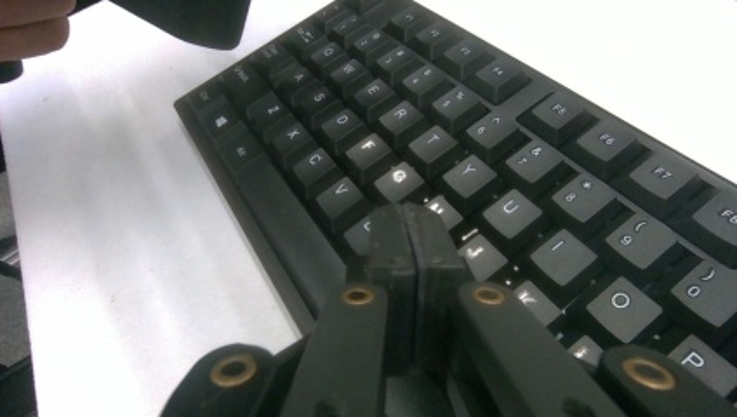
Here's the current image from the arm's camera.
### Which has the larger distance to the camera, the spot at column 205, row 112 or the spot at column 374, row 122? Return JSON.
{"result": "spot at column 205, row 112"}

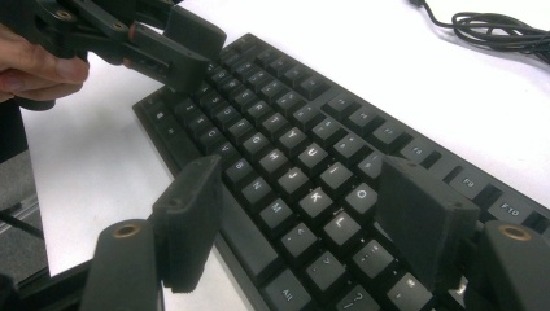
### Which has the larger distance to the camera, the spot at column 357, row 262 or the spot at column 520, row 73? Return JSON.
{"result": "spot at column 520, row 73"}

